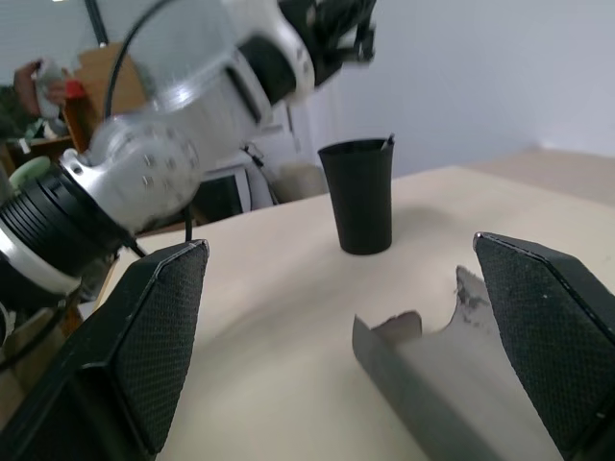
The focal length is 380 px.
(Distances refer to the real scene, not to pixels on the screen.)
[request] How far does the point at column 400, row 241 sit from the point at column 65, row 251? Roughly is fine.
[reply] Approximately 0.34m.
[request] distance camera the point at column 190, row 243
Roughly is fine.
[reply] Approximately 0.09m.
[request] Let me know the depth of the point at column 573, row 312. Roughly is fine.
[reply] Approximately 0.06m.
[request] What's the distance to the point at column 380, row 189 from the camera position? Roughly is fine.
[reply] Approximately 0.40m.
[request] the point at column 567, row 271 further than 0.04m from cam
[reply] Yep.
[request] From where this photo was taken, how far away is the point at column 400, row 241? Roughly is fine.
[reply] Approximately 0.44m.
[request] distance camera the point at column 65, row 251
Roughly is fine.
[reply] Approximately 0.21m.
